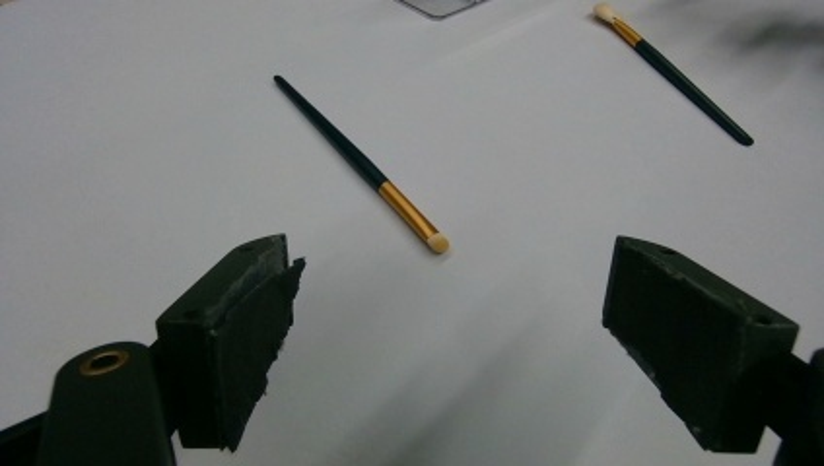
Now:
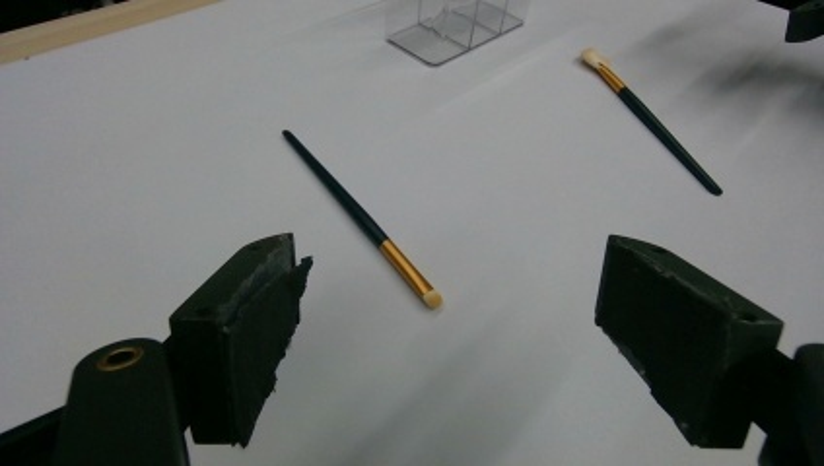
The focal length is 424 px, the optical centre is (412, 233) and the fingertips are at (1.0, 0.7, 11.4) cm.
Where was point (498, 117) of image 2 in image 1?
[507, 68]
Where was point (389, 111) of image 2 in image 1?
[390, 61]
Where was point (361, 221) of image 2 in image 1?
[360, 164]
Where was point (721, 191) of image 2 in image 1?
[752, 141]
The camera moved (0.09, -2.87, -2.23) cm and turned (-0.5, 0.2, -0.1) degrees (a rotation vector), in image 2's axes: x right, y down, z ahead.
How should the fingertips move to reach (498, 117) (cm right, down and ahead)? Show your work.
Match in image 1: (507, 68)
Lens distortion: small
With the camera's turn undone = (507, 68) rotated by (0.5, -0.2, 0.1) degrees = (506, 64)
Disparity in y = 64 − 117 = -53 px
Pixels from centre = 64 − 233 = -169 px
Depth = (focal length × move down − pixels from centre × move ahead) / disparity = (424 × (-2.87) − (-169) × (-2.23)) / (-53) = (-1216.88 − 376.87) / (-53) = -1593.75 / (-53) = 30.1 cm
Right of the camera = (x − centre x) × depth / focal length = (498 − 412) × 30.1 / 424 = 6.1 cm
Down from the camera = (y − centre y) × depth / focal length = (117 − 233) × 30.1 / 424 = -8.2 cm
Offset = (right, down, depth) − fingertips = (6.1, -8.2, 30.1) − (1.0, 0.7, 11.4) = (5.1, -8.9, 18.7) cm
Between the fingers? no
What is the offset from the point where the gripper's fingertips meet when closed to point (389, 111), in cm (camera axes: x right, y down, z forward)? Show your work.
Match in image 1: (390, 61)
Lens distortion: small
With the camera's turn undone = (390, 61) rotated by (0.5, -0.2, 0.1) degrees = (389, 57)
Disparity in y = 57 − 111 = -54 px
Pixels from centre = 57 − 233 = -176 px
Depth = (focal length × move down − pixels from centre × move ahead) / disparity = (424 × (-2.87) − (-176) × (-2.23)) / (-54) = (-1216.88 − 392.48) / (-54) = -1609.36 / (-54) = 29.8 cm
Right of the camera = (x − centre x) × depth / focal length = (389 − 412) × 29.8 / 424 = -1.6 cm
Down from the camera = (y − centre y) × depth / focal length = (111 − 233) × 29.8 / 424 = -8.6 cm
Offset = (right, down, depth) − fingertips = (-1.6, -8.6, 29.8) − (1.0, 0.7, 11.4) = (-2.6, -9.3, 18.4) cm
Between the fingers? no
